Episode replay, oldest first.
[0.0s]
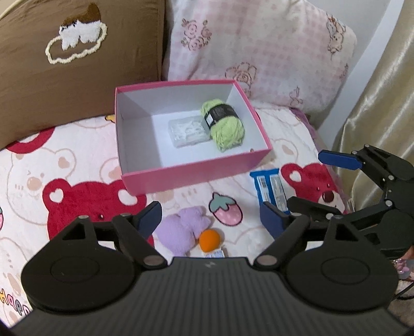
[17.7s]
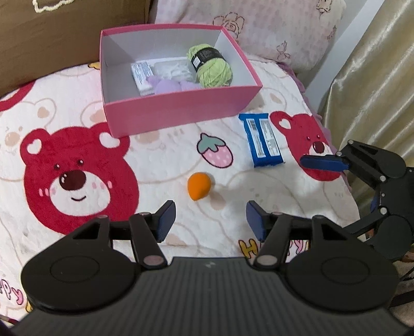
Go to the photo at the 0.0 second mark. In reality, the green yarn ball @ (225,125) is 74 mm wide.
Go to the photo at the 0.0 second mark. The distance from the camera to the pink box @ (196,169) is 342 mm.
